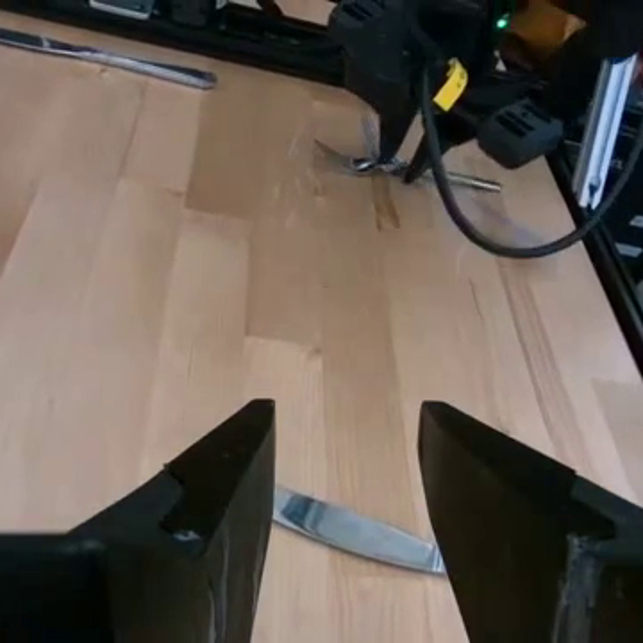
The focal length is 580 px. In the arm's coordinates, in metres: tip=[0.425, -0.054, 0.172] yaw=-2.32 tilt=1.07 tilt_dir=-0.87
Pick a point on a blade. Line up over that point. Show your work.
Blade: pixel (358, 531)
Spot straight below the gripper: (209, 641)
Offset right in the image ≈ 0.068 m
Offset up in the image ≈ 0.051 m
Image right, in the arm's axes = (cos(yaw), sin(yaw)) = (cos(-2.32), sin(-2.32)) = (-0.681, -0.732)
Image up, in the arm's axes = (-sin(yaw), cos(yaw)) = (0.732, -0.681)
Move = offset right × image right + offset up × image up = 0.068 × (-0.681, -0.732) + 0.051 × (0.732, -0.681) = (-0.009, -0.085) m
New position = tip + move = (0.425, -0.054) + (-0.009, -0.085) = (0.416, -0.139) m
Distance to move = √((-0.009)² + (-0.085)²) = 0.085 m
Lined up before the move (within 0.02 m)? 0.085 ≥ 0.02, so no
